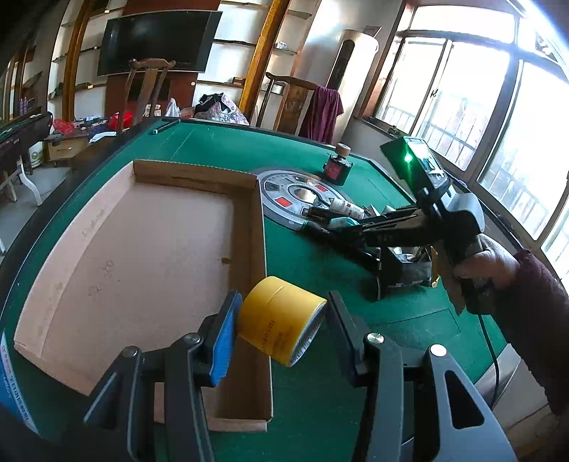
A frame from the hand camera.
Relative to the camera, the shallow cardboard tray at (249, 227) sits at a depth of 10.7 inches.
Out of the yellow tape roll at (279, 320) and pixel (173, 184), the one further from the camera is pixel (173, 184).
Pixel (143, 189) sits 10.7 inches from the camera.
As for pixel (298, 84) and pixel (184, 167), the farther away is pixel (298, 84).
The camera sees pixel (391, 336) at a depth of 8.2 inches.
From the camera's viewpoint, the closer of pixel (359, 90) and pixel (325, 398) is pixel (325, 398).
